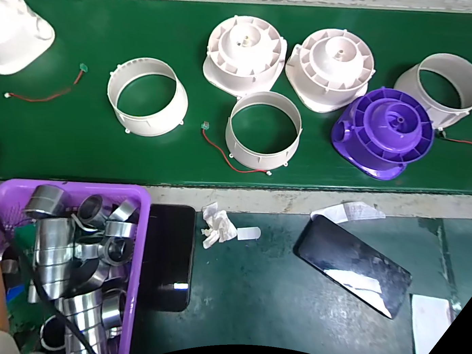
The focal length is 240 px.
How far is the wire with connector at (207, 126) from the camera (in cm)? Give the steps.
Edges: (202, 122), (268, 175)
True size ≈ 14.9 cm
Apparent size = sqrt((268 - 202)^2 + (175 - 122)^2) = 85 px
Distance = focal length * true size / apparent size = 240 * 14.9 / 85 = 42.1 cm
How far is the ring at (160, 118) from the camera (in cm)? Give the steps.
Edges: (107, 95), (187, 96)
True size ≈ 14.0 cm
Apparent size = sqrt((187 - 107)^2 + (96 - 95)^2) = 80 px
Distance = focal length * true size / apparent size = 240 * 14.0 / 80 = 42.0 cm
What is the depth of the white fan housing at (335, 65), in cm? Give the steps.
Edges: (294, 90), (368, 46)
True size ≈ 16.0 cm
Apparent size = sqrt((368 - 294)^2 + (90 - 46)^2) = 86 px
Distance = focal length * true size / apparent size = 240 * 16.0 / 86 = 44.7 cm
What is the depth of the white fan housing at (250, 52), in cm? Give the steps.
Edges: (204, 60), (285, 60)
True size ≈ 15.0 cm
Apparent size = 285 - 204 = 81 px
Distance = focal length * true size / apparent size = 240 * 15.0 / 81 = 44.4 cm
